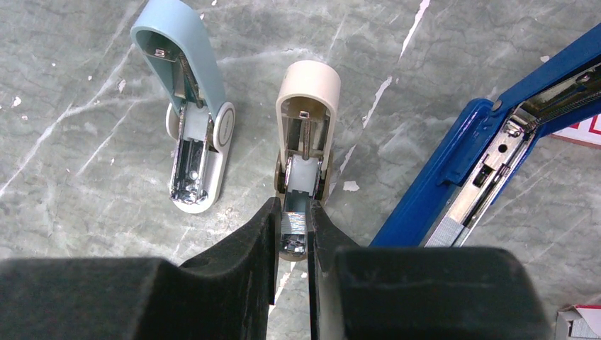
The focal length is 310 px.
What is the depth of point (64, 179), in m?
0.19
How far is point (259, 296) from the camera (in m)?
0.08
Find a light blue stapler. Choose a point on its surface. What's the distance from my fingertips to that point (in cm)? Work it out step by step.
Where the fingertips would meet: at (294, 207), depth: about 14.9 cm
Light blue stapler: at (497, 129), depth: about 13.9 cm
Forward = object depth - fingertip depth = 13.9 - 14.9 = -1.0 cm
Right of the fingertips: about 9.3 cm
Down from the fingertips: about -3.7 cm
Straight-line distance = sqrt(forward^2 + right^2 + down^2) = sqrt((-1.0)^2 + 9.3^2 + (-3.7)^2) = 10.1 cm
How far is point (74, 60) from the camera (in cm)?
17.8
